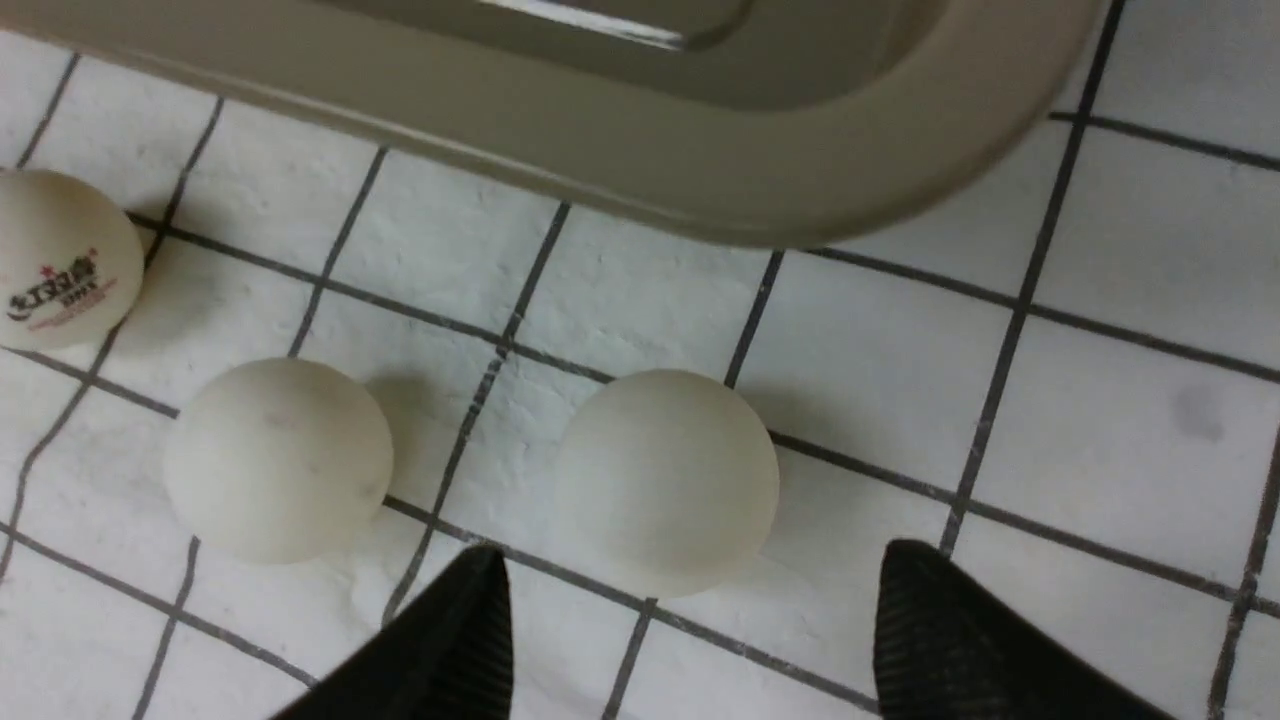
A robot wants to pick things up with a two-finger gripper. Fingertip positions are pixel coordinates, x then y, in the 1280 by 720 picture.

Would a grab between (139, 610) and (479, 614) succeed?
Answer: No

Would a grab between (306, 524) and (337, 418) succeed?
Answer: No

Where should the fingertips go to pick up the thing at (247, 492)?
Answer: [[270, 622], [370, 329]]

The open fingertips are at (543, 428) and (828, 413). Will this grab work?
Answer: Yes

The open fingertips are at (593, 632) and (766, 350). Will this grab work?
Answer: Yes

